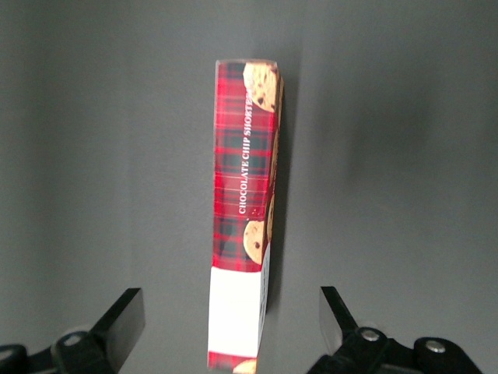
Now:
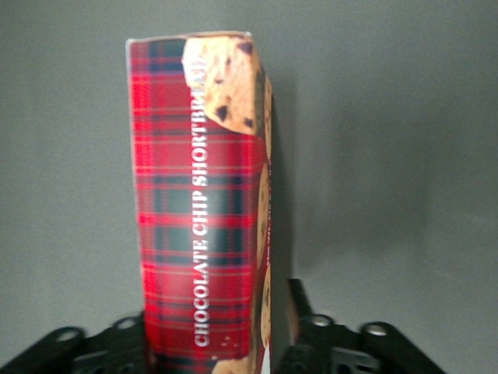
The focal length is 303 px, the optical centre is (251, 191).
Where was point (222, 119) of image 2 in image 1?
[260, 104]
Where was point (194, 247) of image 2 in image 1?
[242, 164]
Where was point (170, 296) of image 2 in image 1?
[228, 188]
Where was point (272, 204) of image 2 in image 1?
[278, 156]
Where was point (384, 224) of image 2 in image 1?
[346, 173]
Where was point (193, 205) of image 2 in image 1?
[243, 144]
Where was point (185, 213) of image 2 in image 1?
[238, 147]
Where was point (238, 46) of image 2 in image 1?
[270, 69]
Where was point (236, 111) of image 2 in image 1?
[267, 101]
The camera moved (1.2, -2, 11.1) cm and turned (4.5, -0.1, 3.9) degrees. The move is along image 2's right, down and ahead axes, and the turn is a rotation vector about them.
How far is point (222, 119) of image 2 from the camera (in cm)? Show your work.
In image 1: (260, 104)
Lens distortion: small
Without the rotation = (260, 104) rotated by (-4.5, 0.1, -3.9) degrees = (255, 129)
Disparity in x = 255 - 222 = 33 px
Pixels from centre = 255 - 251 = 4 px
Depth = (focal length * move right - pixels from centre * move ahead) / disparity = (303 * 1.2 - 4 * 11.1) / 33 = (363.6 - 44.4) / 33 = 319.2 / 33 = 9.7 cm
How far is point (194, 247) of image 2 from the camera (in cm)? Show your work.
In image 1: (242, 164)
Lens distortion: small
Without the rotation = (242, 164) rotated by (-4.5, 0.1, -3.9) degrees = (242, 189)
Disparity in y = 189 - 247 = -58 px
Pixels from centre = 189 - 191 = -2 px
Depth = (focal length * move down - pixels from centre * move ahead) / disparity = (303 * (-2) - (-2) * 11.1) / (-58) = (-606 - (-22.2)) / (-58) = -583.8 / (-58) = 10.1 cm
